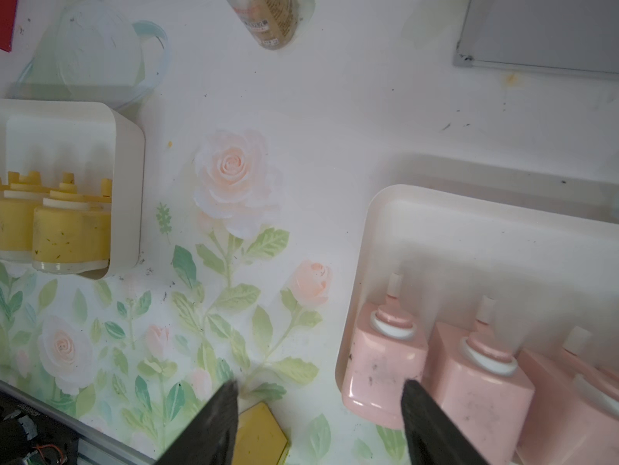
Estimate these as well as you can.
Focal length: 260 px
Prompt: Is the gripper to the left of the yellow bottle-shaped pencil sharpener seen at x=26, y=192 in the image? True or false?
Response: false

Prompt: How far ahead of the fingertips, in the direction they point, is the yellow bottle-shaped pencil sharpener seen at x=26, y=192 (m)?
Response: 0.203

